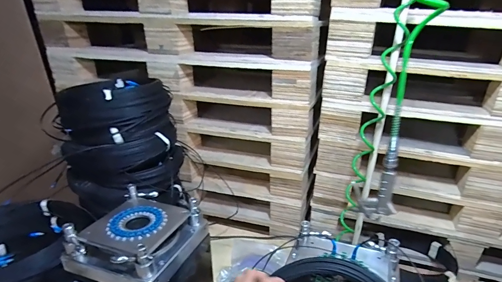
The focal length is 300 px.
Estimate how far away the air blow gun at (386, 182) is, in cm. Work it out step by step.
Opposite edges: (391, 136), (387, 216)
Actual size ≈ 15.5 cm
Size in the image = √((391 - 387)² + (216 - 136)²) = 80 px
Depth = focal length · actual size / size in the image = 300 · 15.5 / 80 = 58.1 cm
